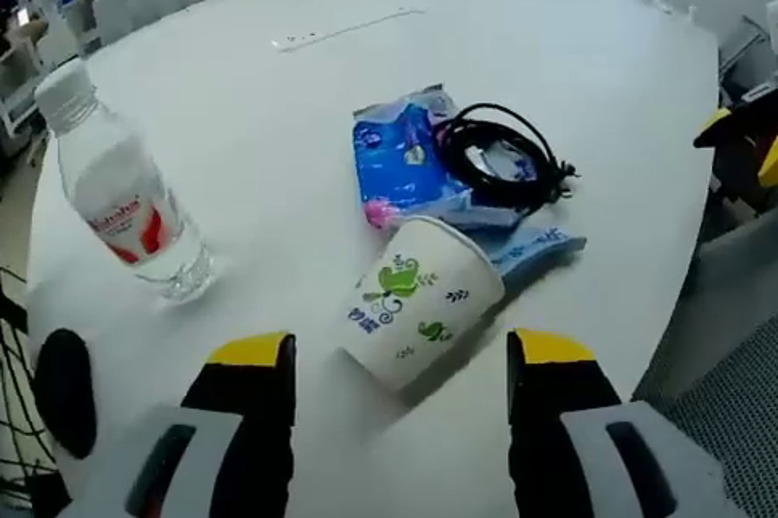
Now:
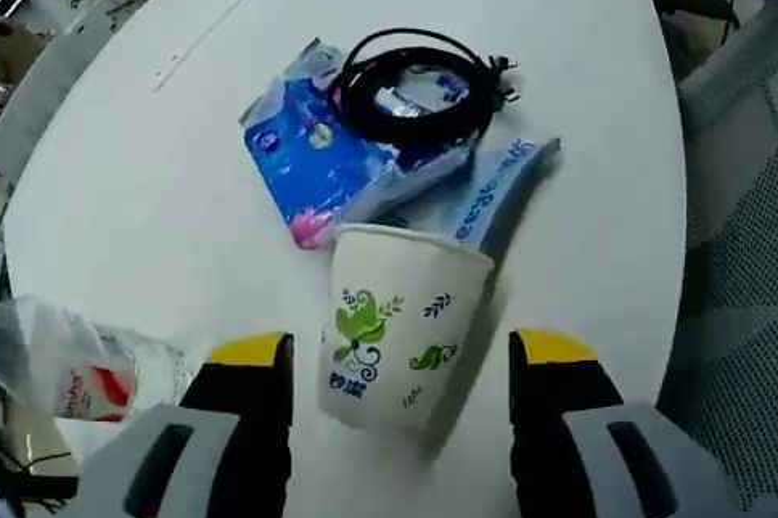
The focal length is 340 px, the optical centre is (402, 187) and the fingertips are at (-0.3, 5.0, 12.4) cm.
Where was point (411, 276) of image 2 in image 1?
[450, 265]
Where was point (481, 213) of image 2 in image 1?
[509, 260]
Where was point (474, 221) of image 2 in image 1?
[502, 263]
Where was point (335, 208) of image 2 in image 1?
[404, 208]
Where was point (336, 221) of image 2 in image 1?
[405, 214]
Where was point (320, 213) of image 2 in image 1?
[392, 206]
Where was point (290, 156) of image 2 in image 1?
[384, 158]
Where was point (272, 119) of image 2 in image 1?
[382, 125]
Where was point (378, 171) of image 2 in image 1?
[452, 195]
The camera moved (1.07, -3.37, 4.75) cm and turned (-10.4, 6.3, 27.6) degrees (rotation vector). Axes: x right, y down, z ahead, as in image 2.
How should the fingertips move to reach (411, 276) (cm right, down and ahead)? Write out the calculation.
Match in image 1: (450, 265)
Lens distortion: small
Without the rotation = (450, 265) rotated by (10.4, -6.3, -27.6) degrees = (428, 182)
Disparity in y = 182 - 276 = -94 px
Pixels from centre = 182 - 187 = -5 px
Depth = (focal length * move down - pixels from centre * move ahead) / disparity = (340 * (-3.37) - (-5) * 4.75) / (-94) = (-1145.8 - (-23.75)) / (-94) = -1122.05 / (-94) = 11.9 cm
Right of the camera = (x - centre x) * depth / focal length = (411 - 402) * 11.9 / 340 = 0.3 cm
Down from the camera = (y - centre y) * depth / focal length = (276 - 187) * 11.9 / 340 = 3.1 cm
From the fingertips = (right, down, depth) - fingertips = (0.3, 3.1, 11.9) - (-0.3, 5.0, 12.4) = (0.6, -1.9, -0.5) cm
Between the fingers? no
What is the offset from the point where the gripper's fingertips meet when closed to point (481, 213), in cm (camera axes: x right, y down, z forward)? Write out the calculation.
Match in image 1: (509, 260)
Lens distortion: small
Without the rotation = (509, 260) rotated by (10.4, -6.3, -27.6) degrees = (476, 152)
Disparity in y = 152 - 213 = -61 px
Pixels from centre = 152 - 187 = -35 px
Depth = (focal length * move down - pixels from centre * move ahead) / disparity = (340 * (-3.37) - (-35) * 4.75) / (-61) = (-1145.8 - (-166.25)) / (-61) = -979.55 / (-61) = 16.1 cm
Right of the camera = (x - centre x) * depth / focal length = (481 - 402) * 16.1 / 340 = 3.7 cm
Down from the camera = (y - centre y) * depth / focal length = (213 - 187) * 16.1 / 340 = 1.2 cm
From the fingertips = (right, down, depth) - fingertips = (3.7, 1.2, 16.1) - (-0.3, 5.0, 12.4) = (4.0, -3.8, 3.7) cm
Between the fingers? no
